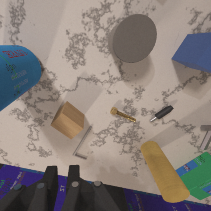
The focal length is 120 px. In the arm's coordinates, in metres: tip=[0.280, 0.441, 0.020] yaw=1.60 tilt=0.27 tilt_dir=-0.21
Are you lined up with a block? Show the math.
Block: pixel (68, 120)
Spot straight below the gripper: (73, 130)
Offset right in the picture ≈ -0.005 m
Offset up in the picture ≈ 0.016 m
Picture right, in the arm's axes = (cos(yaw), sin(yaw)) = (cos(1.60), sin(1.60)) = (-0.029, 1.000)
Picture up, in the arm's axes = (-sin(yaw), cos(yaw)) = (-1.000, -0.029)
Move = offset right · picture right + offset up · picture up = -0.005 · (-0.029, 1.000) + 0.016 · (-1.000, -0.029) = (-0.016, -0.005) m
Target = tip + move = (0.280, 0.441) + (-0.016, -0.005) = (0.264, 0.436) m
Distance to move = √((-0.016)² + (-0.005)²) = 0.017 m
Lined up (within 0.02 m)? 0.017 < 0.02, so yes
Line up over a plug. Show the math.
Plug: pixel (161, 113)
Spot straight below the gripper: (73, 130)
Offset right in the picture ≈ 0.126 m
Offset up in the picture ≈ 0.013 m
Picture right, in the arm's axes = (cos(yaw), sin(yaw)) = (cos(1.60), sin(1.60)) = (-0.029, 1.000)
Picture up, in the arm's axes = (-sin(yaw), cos(yaw)) = (-1.000, -0.029)
Move = offset right · picture right + offset up · picture up = 0.126 · (-0.029, 1.000) + 0.013 · (-1.000, -0.029) = (-0.017, 0.126) m
Target = tip + move = (0.280, 0.441) + (-0.017, 0.126) = (0.263, 0.567) m
Distance to move = √((-0.017)² + 0.126²) = 0.127 m
Lined up to begin with (within 0.02 m)? 0.127 ≥ 0.02, so no
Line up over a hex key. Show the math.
Hex key: pixel (80, 144)
Spot straight below the gripper: (73, 130)
Offset right in the picture ≈ 0.007 m
Offset up in the picture ≈ -0.054 m
Picture right, in the arm's axes = (cos(yaw), sin(yaw)) = (cos(1.60), sin(1.60)) = (-0.029, 1.000)
Picture up, in the arm's axes = (-sin(yaw), cos(yaw)) = (-1.000, -0.029)
Move = offset right · picture right + offset up · picture up = 0.007 · (-0.029, 1.000) + (-0.054) · (-1.000, -0.029) = (0.054, 0.009) m
Target = tip + move = (0.280, 0.441) + (0.054, 0.009) = (0.334, 0.450) m
Distance to move = √(0.054² + 0.009²) = 0.055 m
Lined up to begin with (within 0.02 m)? 0.055 ≥ 0.02, so no
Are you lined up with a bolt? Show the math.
Bolt: pixel (114, 111)
Spot straight below the gripper: (73, 130)
Offset right in the picture ≈ 0.058 m
Offset up in the picture ≈ 0.017 m
Picture right, in the arm's axes = (cos(yaw), sin(yaw)) = (cos(1.60), sin(1.60)) = (-0.029, 1.000)
Picture up, in the arm's axes = (-sin(yaw), cos(yaw)) = (-1.000, -0.029)
Move = offset right · picture right + offset up · picture up = 0.058 · (-0.029, 1.000) + 0.017 · (-1.000, -0.029) = (-0.019, 0.058) m
Target = tip + move = (0.280, 0.441) + (-0.019, 0.058) = (0.261, 0.499) m
Distance to move = √((-0.019)² + 0.058²) = 0.061 m
Lined up (within 0.02 m)? 0.061 ≥ 0.02, so no
